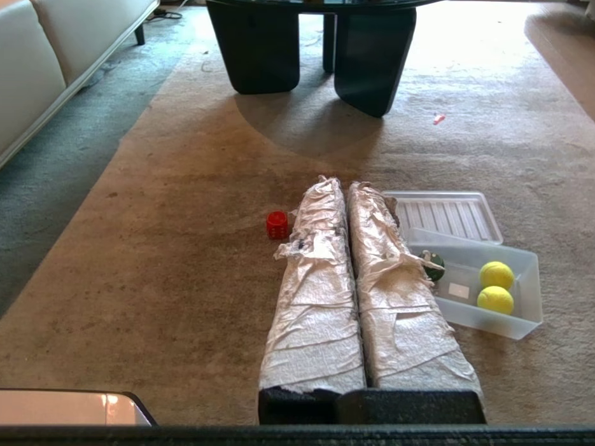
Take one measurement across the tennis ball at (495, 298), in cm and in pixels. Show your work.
Actual size ≈ 6.4 cm
Endpoints: (479, 294), (513, 303)
Size in pixels = sqrt((513 - 479)^2 + (303 - 294)^2) = 35 px
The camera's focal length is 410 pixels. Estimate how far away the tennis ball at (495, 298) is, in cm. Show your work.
Distance = focal length * actual size / size in pixels = 410 * 6.4 / 35 = 75.0 cm
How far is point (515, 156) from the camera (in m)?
1.210
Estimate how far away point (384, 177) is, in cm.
113.8
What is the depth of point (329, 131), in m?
1.301
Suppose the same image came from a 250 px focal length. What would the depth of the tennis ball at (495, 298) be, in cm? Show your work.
Distance = focal length * actual size / size in pixels = 250 * 6.4 / 35 = 45.7 cm
